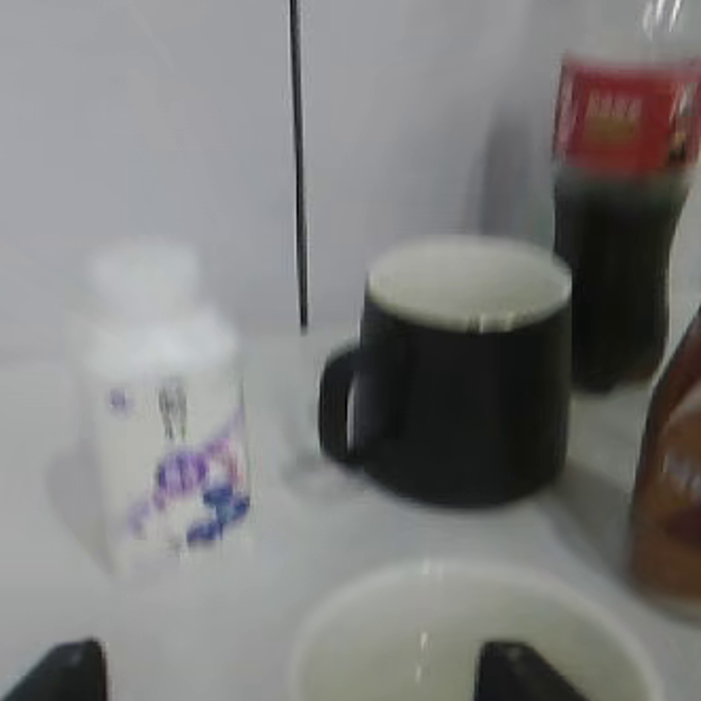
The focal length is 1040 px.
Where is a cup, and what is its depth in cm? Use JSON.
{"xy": [447, 399], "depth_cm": 40.1}
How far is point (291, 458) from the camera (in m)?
0.465
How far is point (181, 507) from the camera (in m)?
0.379
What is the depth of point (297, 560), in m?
0.402
